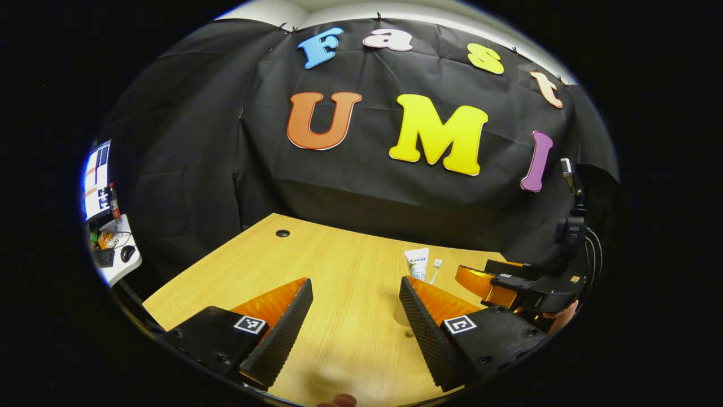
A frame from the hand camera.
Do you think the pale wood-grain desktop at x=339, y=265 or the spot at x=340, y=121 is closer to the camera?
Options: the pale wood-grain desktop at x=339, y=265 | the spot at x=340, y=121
the pale wood-grain desktop at x=339, y=265
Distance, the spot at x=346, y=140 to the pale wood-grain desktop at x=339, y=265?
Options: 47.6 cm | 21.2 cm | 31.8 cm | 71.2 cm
47.6 cm
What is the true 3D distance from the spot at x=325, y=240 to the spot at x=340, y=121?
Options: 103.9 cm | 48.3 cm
48.3 cm
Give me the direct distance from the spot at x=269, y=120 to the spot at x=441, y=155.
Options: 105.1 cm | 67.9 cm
67.9 cm
